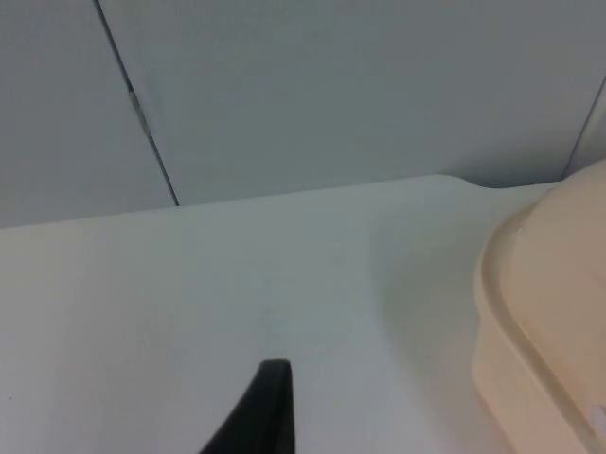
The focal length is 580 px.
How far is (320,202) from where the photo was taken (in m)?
0.572

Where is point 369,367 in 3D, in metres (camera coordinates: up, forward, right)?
(-0.104, 0.463, 0.050)

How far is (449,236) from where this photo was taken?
0.538 m

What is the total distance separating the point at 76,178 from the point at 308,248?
0.221m

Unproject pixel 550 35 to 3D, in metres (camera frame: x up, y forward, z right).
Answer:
(0.160, 0.465, 0.193)

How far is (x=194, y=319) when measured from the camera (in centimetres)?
49.9

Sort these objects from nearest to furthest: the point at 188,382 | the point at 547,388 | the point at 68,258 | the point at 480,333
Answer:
1. the point at 547,388
2. the point at 480,333
3. the point at 188,382
4. the point at 68,258

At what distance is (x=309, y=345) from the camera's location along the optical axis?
0.477 metres

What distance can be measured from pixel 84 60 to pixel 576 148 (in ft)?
1.491

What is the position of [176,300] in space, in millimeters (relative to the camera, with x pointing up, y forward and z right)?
(-55, 512, -114)

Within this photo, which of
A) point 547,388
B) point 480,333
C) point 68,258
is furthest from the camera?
point 68,258

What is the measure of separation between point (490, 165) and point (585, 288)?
12.44 inches

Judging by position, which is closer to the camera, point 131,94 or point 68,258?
point 131,94

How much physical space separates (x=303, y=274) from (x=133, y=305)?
15.1 cm

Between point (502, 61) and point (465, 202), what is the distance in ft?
0.451

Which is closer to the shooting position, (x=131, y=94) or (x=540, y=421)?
(x=540, y=421)

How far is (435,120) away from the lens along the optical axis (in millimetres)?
526

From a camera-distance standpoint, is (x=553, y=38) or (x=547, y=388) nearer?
(x=547, y=388)

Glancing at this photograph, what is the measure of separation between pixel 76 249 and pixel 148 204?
78mm

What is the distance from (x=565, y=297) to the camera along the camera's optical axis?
301 mm

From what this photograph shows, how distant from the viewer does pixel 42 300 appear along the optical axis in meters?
0.521

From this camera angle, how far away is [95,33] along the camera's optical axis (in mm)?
418

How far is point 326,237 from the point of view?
0.545 m
